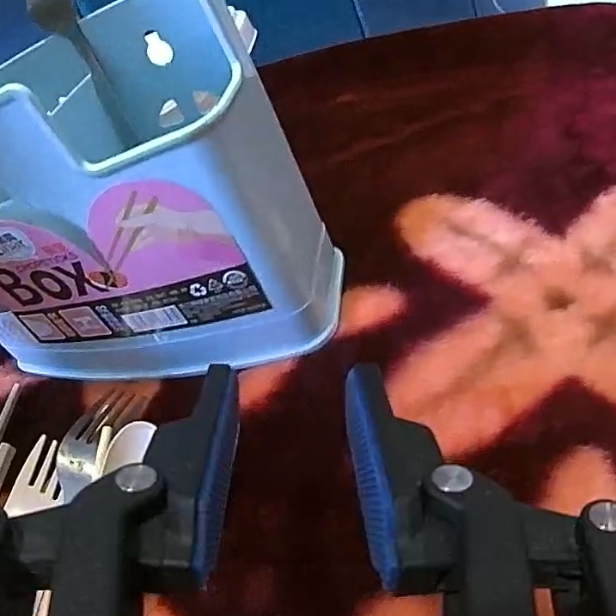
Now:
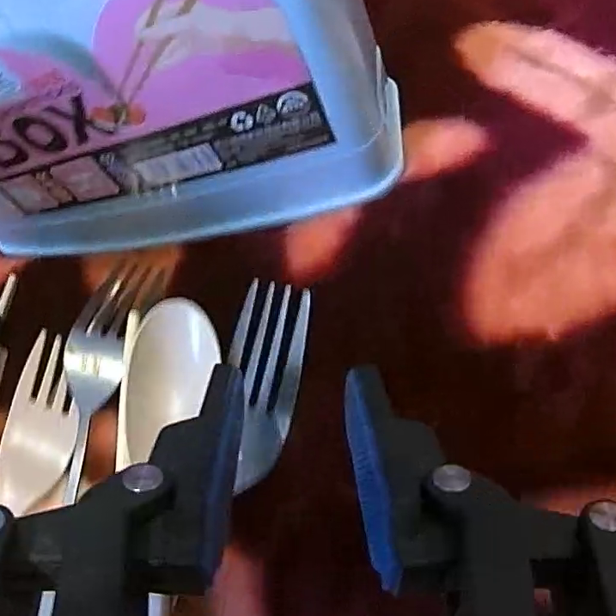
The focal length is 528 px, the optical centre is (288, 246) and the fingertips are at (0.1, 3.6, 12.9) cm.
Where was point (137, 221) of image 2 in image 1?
[125, 357]
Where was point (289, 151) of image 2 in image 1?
[238, 313]
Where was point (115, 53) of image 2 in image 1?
[103, 235]
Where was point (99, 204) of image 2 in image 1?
[96, 341]
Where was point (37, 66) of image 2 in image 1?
[47, 238]
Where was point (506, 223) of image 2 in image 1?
[403, 376]
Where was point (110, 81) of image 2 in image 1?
[100, 254]
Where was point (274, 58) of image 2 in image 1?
[217, 247]
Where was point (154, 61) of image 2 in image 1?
[130, 243]
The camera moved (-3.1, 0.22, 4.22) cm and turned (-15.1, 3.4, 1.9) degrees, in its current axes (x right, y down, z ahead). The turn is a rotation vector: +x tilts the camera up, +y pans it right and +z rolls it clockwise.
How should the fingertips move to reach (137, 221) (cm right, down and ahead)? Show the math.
Same point in image 1: (125, 357)
Lens distortion: too large to triangulate
Depth: about 18.0 cm
Right of the camera: about -5.3 cm
Down from the camera: about -0.9 cm
From the fingertips = (right, down, depth) - fingertips = (-5.3, -0.9, 18.0) - (0.1, 3.6, 12.9) = (-5.4, -4.5, 5.1) cm
If I closed now, would that point be between the fingertips? no
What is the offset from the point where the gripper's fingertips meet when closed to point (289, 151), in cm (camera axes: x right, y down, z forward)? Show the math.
Same point in image 1: (238, 313)
Lens distortion: small
Corrected for the turn = (238, 313) rotated by (15.1, -3.4, -1.9) degrees = (206, 175)
Parallax in x = 206 - 289 = -83 px
Pixels from centre = 206 - 288 = -82 px
Depth = (focal length * move right - pixels from centre * move ahead) / parallax = (528 * (-3.1) - (-82) * 4.22) / (-83) = (-1636.8 - (-346.04)) / (-83) = -1290.76 / (-83) = 15.6 cm
Right of the camera = (x - centre x) * depth / focal length = (289 - 288) * 15.6 / 528 = 0.0 cm
Down from the camera = (y - centre y) * depth / focal length = (151 - 246) * 15.6 / 528 = -2.8 cm
From the fingertips = (right, down, depth) - fingertips = (0.0, -2.8, 15.6) - (0.1, 3.6, 12.9) = (-0.1, -6.4, 2.7) cm
If I closed now, would that point be between the fingertips? no
